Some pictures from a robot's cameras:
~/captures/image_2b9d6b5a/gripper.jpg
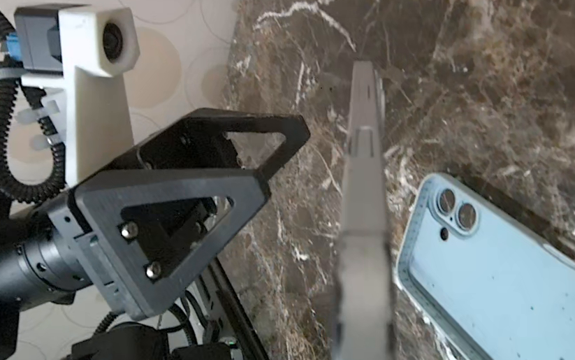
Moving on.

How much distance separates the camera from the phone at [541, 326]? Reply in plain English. The phone at [541, 326] sits about 21.1 centimetres away.
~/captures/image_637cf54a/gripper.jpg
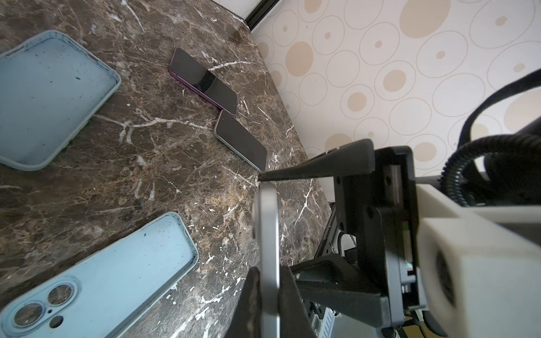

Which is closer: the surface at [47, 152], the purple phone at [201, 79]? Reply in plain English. The surface at [47, 152] is closest.
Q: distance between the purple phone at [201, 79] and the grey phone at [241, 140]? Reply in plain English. 13.7 centimetres
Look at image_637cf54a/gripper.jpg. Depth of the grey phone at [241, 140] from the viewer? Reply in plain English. That's 40.6 centimetres.
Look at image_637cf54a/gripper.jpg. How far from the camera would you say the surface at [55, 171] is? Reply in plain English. 18.4 centimetres.
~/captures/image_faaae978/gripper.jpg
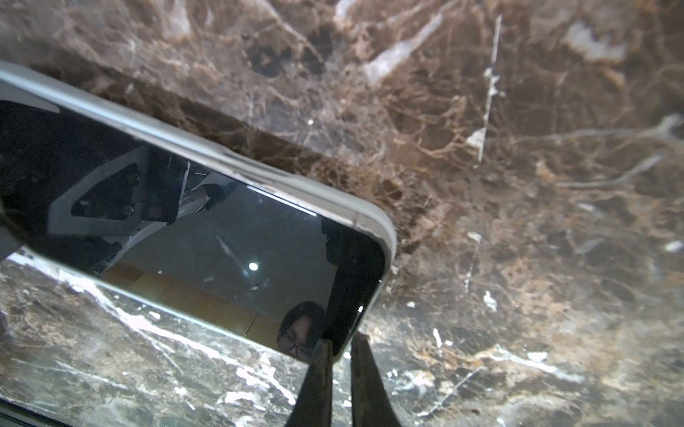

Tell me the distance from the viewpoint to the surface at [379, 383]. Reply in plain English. Maybe 6.8 centimetres.
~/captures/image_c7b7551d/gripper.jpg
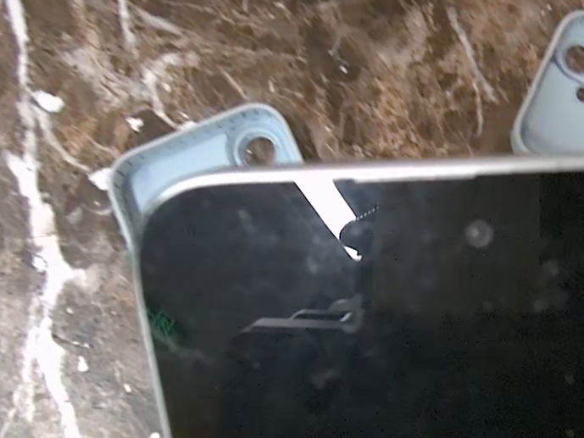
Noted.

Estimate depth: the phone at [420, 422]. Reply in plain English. Estimated at 7.1 centimetres.
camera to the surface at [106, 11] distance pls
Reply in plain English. It's about 28.9 centimetres away.
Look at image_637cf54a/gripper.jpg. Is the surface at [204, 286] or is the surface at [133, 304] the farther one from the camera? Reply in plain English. The surface at [204, 286] is the more distant one.
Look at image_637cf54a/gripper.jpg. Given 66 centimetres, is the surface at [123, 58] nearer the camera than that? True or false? True
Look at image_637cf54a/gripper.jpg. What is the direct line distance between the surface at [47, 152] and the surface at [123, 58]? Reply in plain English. They're about 16.4 centimetres apart.
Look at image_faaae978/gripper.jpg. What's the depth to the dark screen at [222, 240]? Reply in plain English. Somewhere near 8.7 centimetres.
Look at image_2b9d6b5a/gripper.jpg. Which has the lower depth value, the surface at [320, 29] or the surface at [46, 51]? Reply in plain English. The nearer one is the surface at [46, 51].
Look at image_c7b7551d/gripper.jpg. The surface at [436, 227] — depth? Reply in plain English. That's 6.7 centimetres.
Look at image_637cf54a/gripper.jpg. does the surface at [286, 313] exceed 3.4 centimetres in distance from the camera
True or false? True
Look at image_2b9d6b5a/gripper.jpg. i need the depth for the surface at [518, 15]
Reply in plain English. Roughly 23.4 centimetres.
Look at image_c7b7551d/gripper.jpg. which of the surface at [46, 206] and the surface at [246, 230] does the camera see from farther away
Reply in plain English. Probably the surface at [46, 206].
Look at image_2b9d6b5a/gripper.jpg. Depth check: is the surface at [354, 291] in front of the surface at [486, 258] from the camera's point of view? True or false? True
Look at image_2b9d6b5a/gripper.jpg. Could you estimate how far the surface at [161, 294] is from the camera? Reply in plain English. Maybe 23.2 centimetres.
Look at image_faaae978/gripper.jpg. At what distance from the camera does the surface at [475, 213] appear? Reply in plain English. Somewhere near 8.1 centimetres.
